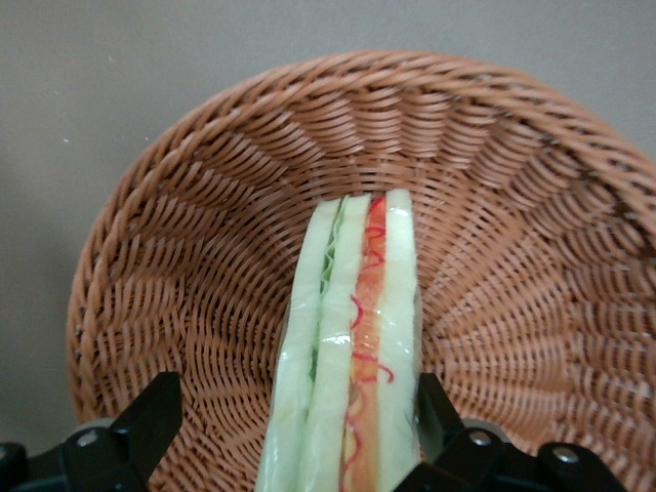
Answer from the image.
depth from camera for the sandwich at x=349, y=359
Measure in centimeters.
14.5
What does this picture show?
A wrapped sandwich is seen from above in a round wicker basket, with black gripper fingers at the bottom of the view.
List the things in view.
A wicker basket, a wrapped sandwich, two black gripper fingers and a grey surface.
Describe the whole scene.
A round, reddish-brown woven basket rests on a plain grey surface. Inside it is what looks like a sandwich in clear wrapping, with pale layers, a green filling and an orange-red filling. Two black gripper fingers reach in from the bottom left and bottom right.
